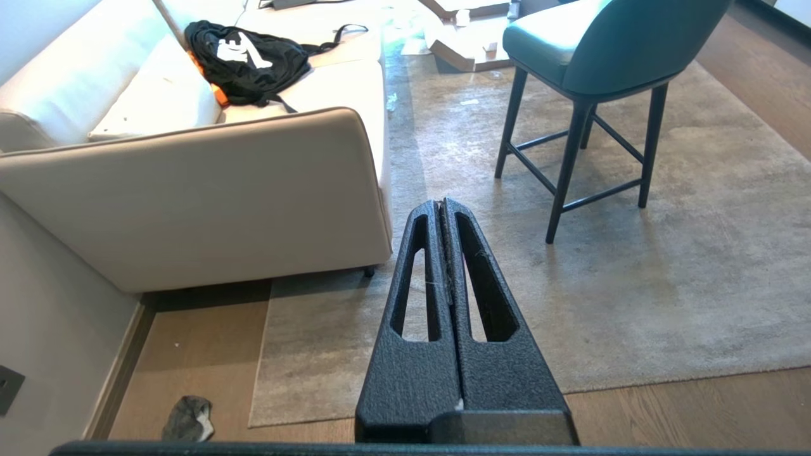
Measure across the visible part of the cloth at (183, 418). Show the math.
True size ≈ 11.1 cm
Opposite edges: (168, 418), (210, 418)
Size in the image = 210 − 168 = 42 px
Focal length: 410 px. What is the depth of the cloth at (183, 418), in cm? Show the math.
Depth = focal length × true size ÷ size in the image = 410 × 11.1 ÷ 42 = 108.4 cm
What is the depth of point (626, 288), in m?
1.240
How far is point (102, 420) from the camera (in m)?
1.121
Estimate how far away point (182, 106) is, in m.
1.127
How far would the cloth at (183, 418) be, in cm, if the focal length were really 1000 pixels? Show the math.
Depth = focal length × true size ÷ size in the image = 1000 × 11.1 ÷ 42 = 264.3 cm
